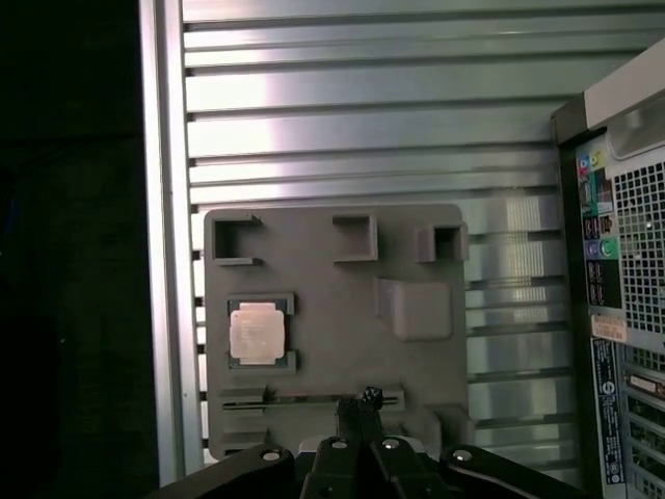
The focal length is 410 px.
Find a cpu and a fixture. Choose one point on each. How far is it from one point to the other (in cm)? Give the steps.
Cpu: at (257, 335), depth ≈ 32.9 cm
Fixture: at (333, 281), depth ≈ 34.6 cm
Gap across the image ≈ 7.4 cm
Depth gap = 34.6 - 32.9 = 1.7 cm
Total distance = √(gap across the image² + depth gap²) = √(7.4² + 1.7²) = 7.6 cm
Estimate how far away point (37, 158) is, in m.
1.19
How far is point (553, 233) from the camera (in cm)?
35.9
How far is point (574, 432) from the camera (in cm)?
35.3
